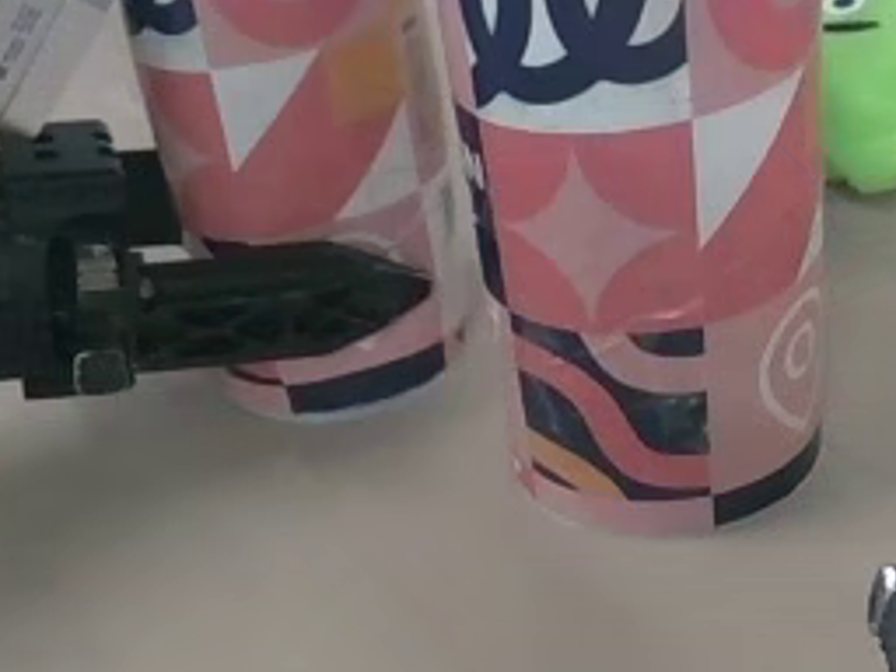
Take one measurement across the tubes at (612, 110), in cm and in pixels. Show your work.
Physical size ~ 6.3 cm
Endpoints: (460, 110), (817, 110)
Size in pixels = 817 - 460 = 357 px
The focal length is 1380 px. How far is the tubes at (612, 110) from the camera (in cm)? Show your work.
Depth = focal length * physical size / size in pixels = 1380 * 6.3 / 357 = 24.4 cm
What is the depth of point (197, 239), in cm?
33.3
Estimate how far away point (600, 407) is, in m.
0.27
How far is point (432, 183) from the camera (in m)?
0.33
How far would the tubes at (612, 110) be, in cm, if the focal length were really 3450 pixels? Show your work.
Depth = focal length * physical size / size in pixels = 3450 * 6.3 / 357 = 60.9 cm
